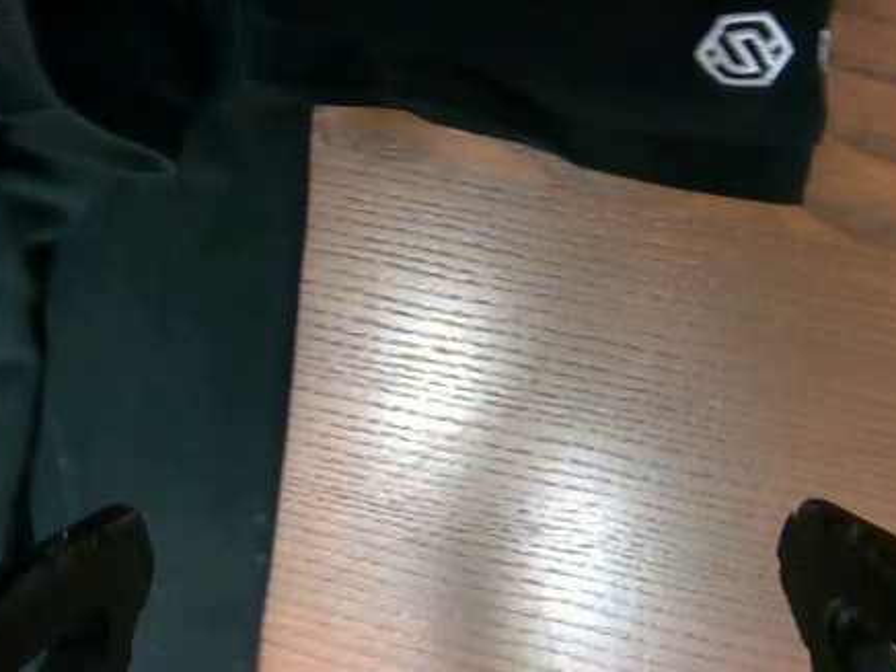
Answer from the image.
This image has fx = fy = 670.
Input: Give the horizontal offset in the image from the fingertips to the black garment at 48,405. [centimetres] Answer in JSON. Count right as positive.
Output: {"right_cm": -12.0}
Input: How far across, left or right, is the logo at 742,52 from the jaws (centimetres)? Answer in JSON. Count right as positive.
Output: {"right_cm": 6.2}
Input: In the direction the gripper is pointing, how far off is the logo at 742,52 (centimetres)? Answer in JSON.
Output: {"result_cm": 8.8}
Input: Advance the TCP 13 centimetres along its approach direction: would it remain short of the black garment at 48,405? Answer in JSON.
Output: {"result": false}
